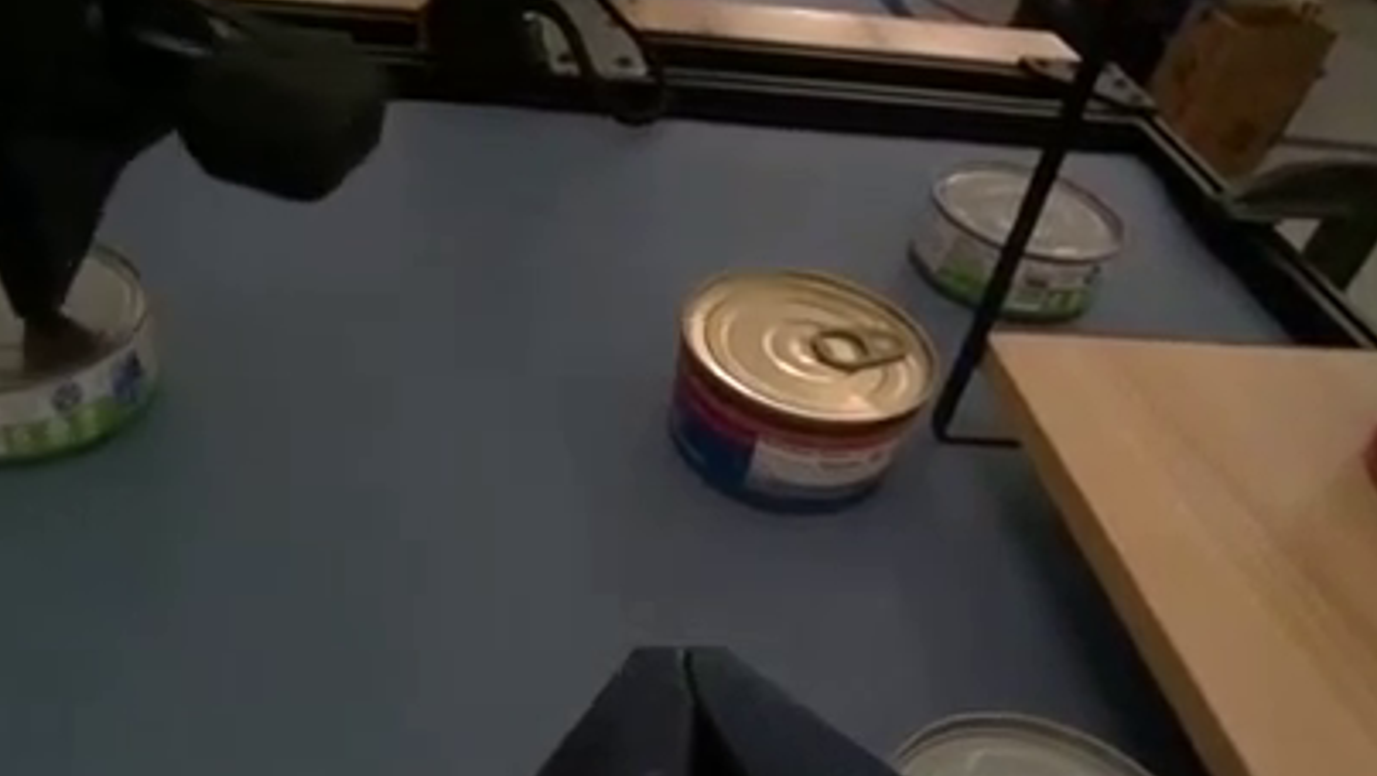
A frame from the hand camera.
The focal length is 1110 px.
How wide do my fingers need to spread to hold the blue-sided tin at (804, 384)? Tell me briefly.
The breadth of the blue-sided tin at (804, 384) is about 3.1in.
